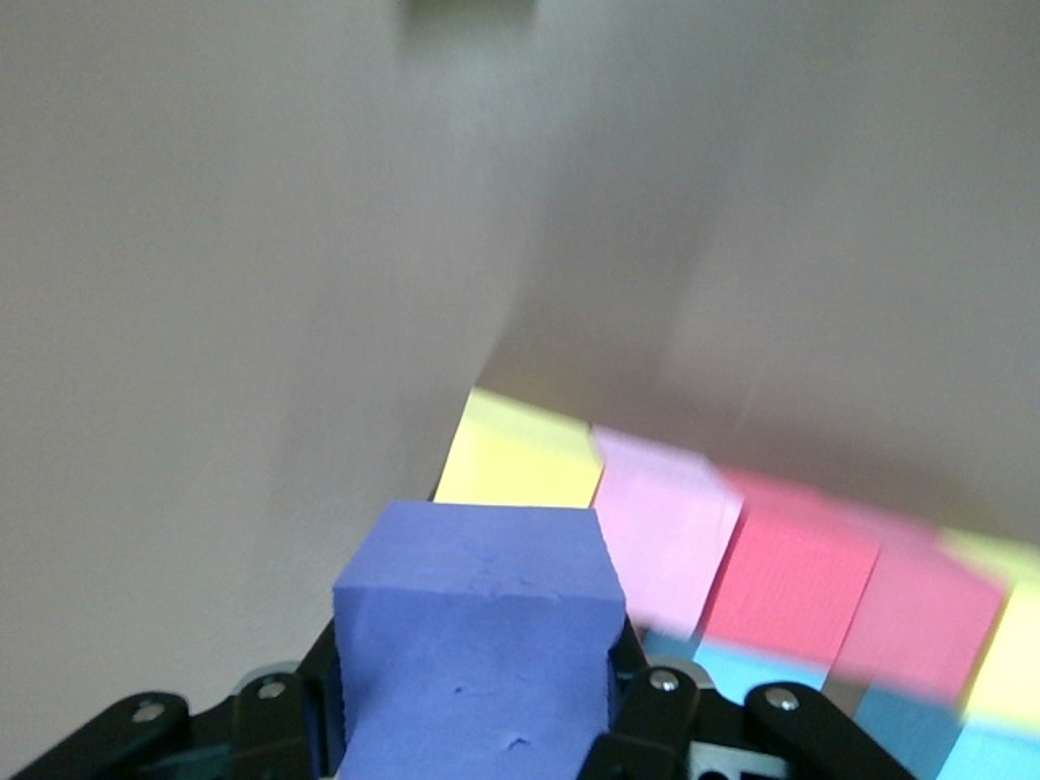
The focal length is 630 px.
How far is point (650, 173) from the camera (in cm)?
28.8
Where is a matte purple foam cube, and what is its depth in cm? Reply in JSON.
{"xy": [480, 624], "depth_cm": 12.5}
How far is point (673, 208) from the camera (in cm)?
29.2
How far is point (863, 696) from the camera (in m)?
0.353
